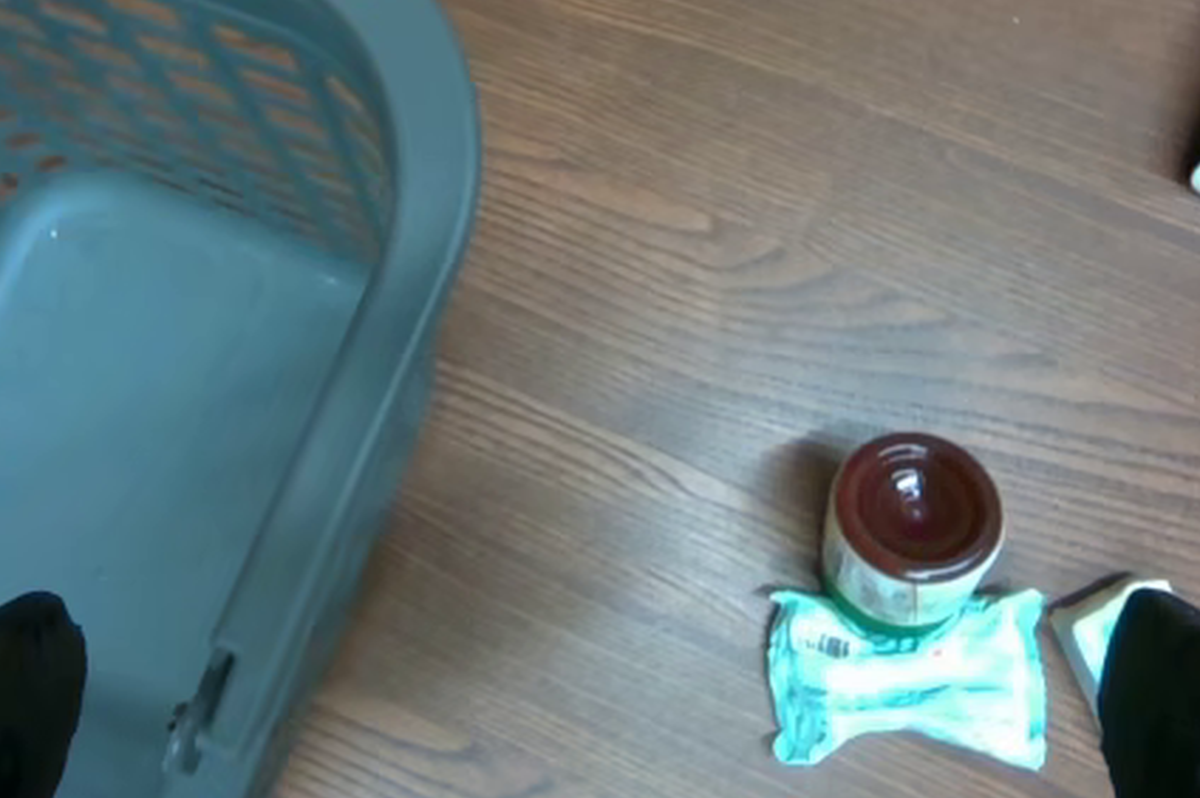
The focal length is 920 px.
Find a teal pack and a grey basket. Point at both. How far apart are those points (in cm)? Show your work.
Teal pack: at (946, 683), depth ~ 40.8 cm
Grey basket: at (66, 125), depth ~ 39.6 cm
Difference in the image plane ~ 45.8 cm
Depth difference = 40.8 - 39.6 = 1.2 cm
Straight-line distance = sqrt(difference in the image plane**2 + depth difference**2) = sqrt(45.8**2 + 1.2**2) = 45.8 cm
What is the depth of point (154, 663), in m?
0.42
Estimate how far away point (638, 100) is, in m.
0.49
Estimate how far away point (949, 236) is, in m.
0.48
